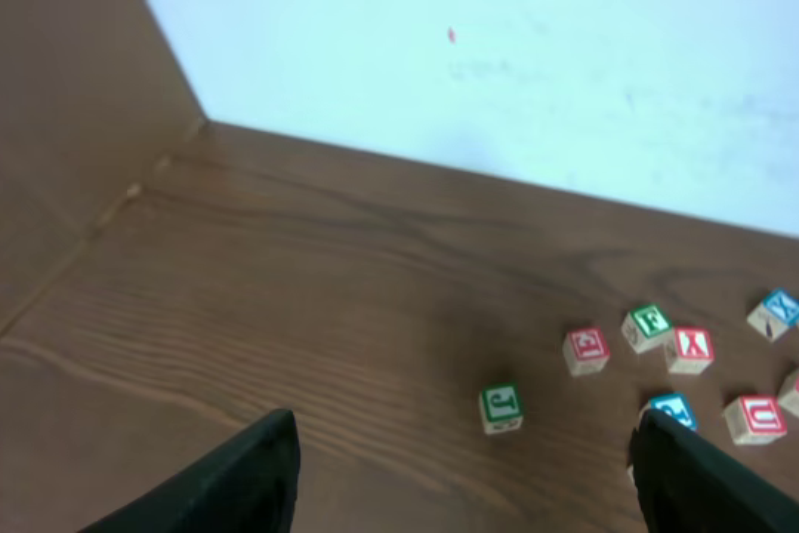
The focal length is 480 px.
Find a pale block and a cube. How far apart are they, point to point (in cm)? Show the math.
Pale block: at (585, 345), depth ~ 42.1 cm
Cube: at (752, 413), depth ~ 38.6 cm
Gap in the image plane ~ 13.7 cm
Depth gap = 42.1 - 38.6 = 3.5 cm
Total distance = sqrt(gap in the image plane**2 + depth gap**2) = sqrt(13.7**2 + 3.5**2) = 14.1 cm
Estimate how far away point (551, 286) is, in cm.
49.3
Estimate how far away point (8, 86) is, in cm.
42.4
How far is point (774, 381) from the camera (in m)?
0.43
